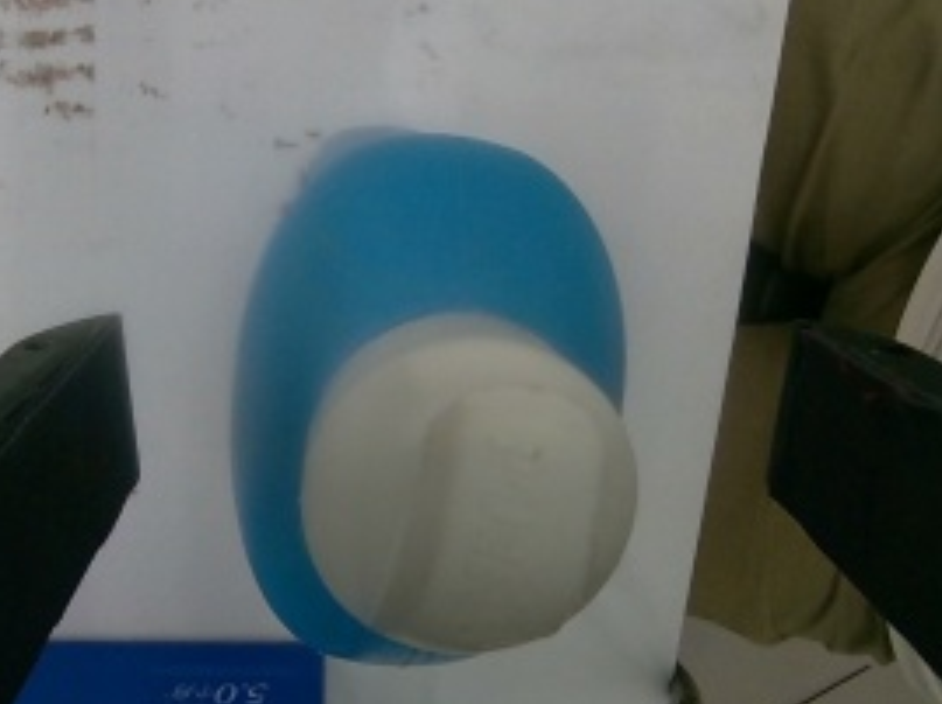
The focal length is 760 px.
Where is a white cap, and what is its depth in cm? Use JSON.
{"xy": [471, 478], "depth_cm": 6.3}
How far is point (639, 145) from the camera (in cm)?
25.4
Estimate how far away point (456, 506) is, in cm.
6.4
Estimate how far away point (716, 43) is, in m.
0.25
